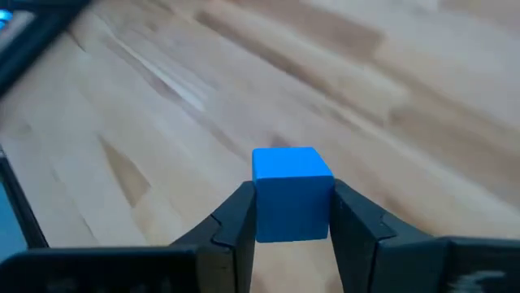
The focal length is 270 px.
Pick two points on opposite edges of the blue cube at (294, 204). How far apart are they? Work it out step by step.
Real size ≈ 4.1 cm
Edges: (292, 147), (296, 240)
Size in pixels = √((296 - 292)² + (240 - 147)²) = 93 px
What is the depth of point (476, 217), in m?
0.185
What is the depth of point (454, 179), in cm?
19.6
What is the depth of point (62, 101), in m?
0.380
